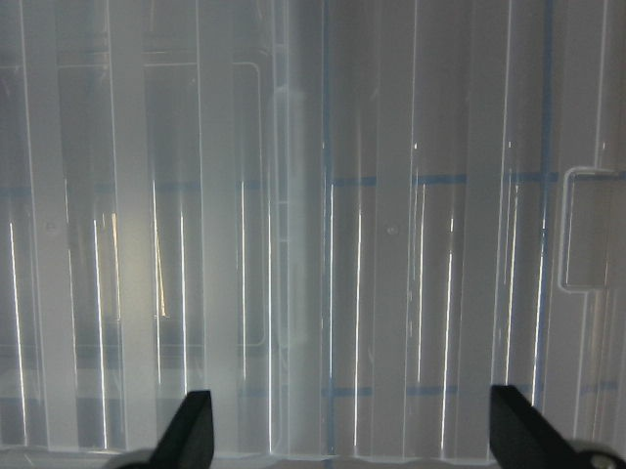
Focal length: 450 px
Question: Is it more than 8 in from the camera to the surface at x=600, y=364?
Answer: yes

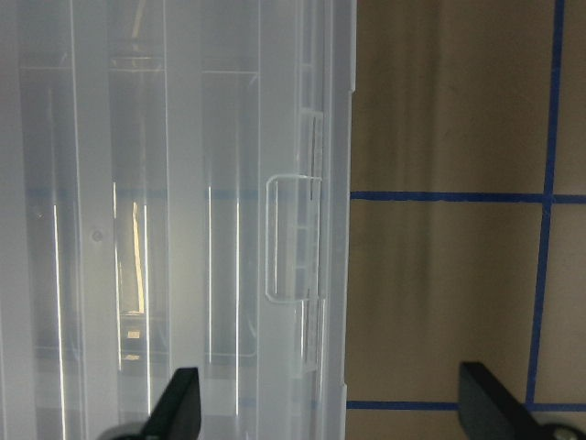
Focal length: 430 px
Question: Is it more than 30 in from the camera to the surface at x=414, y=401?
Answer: no

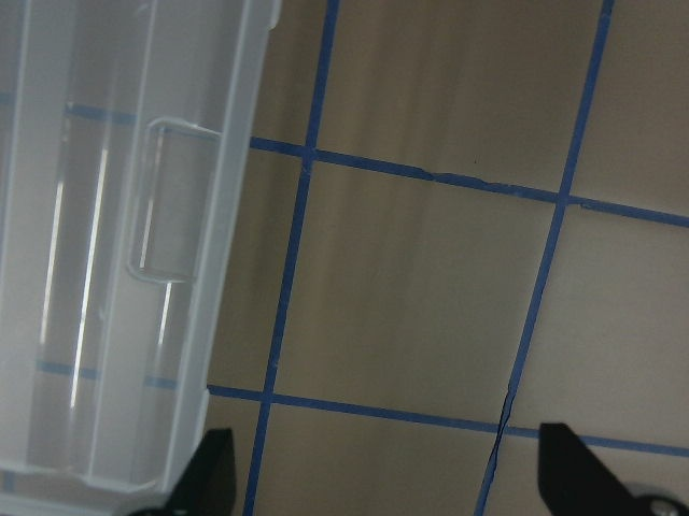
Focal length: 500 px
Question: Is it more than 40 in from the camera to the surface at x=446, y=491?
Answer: no

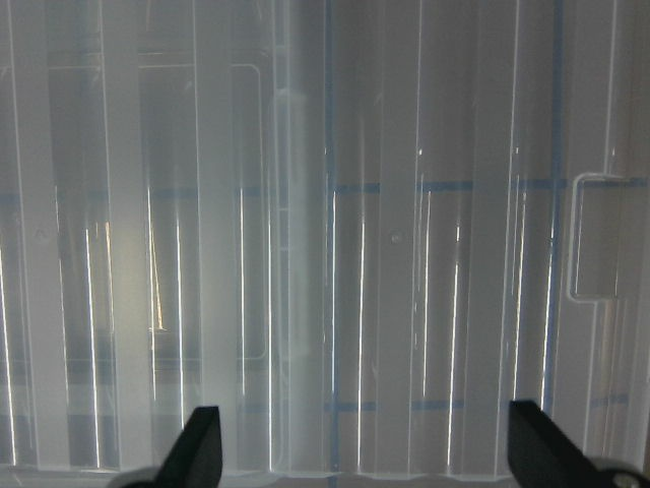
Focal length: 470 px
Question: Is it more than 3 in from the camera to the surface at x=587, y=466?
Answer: yes

